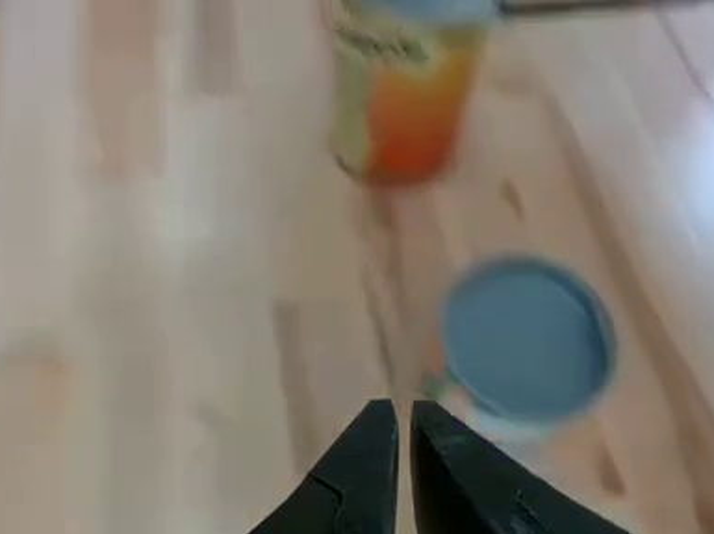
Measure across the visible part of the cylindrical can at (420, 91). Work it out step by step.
Physical size ~ 5.8 cm
Edge pixels: (336, 91), (468, 91)
Apparent size = 468 - 336 = 132 px
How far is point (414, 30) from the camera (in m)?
0.222
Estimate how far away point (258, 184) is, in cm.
30.1
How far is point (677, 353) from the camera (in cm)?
27.6
